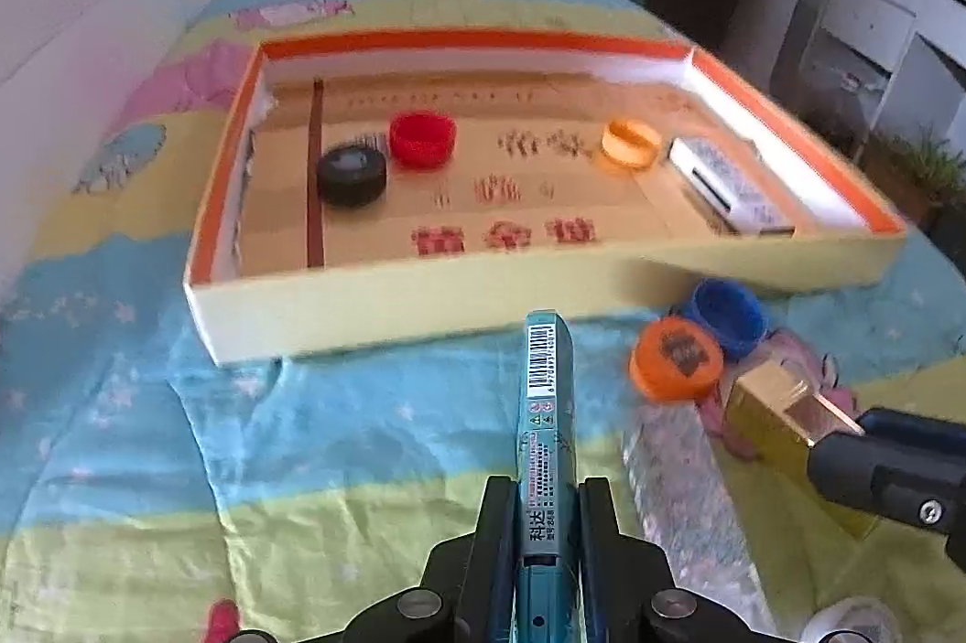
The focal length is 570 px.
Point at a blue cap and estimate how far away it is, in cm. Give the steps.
Location: (722, 309)
Endpoints: (698, 284), (757, 345)
Span in pixels = sqrt((757 - 698)**2 + (345 - 284)**2) = 85 px
Real span ~ 3.2 cm
Depth = focal length * real span / span in pixels = 570 * 3.2 / 85 = 21.5 cm
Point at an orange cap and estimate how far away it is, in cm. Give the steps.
Location: (677, 362)
Endpoints: (636, 344), (716, 384)
Span in pixels = sqrt((716 - 636)**2 + (384 - 344)**2) = 89 px
Real span ~ 2.9 cm
Depth = focal length * real span / span in pixels = 570 * 2.9 / 89 = 18.6 cm
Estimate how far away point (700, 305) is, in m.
0.20
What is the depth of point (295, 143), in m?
0.23
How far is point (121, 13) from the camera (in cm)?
25.2
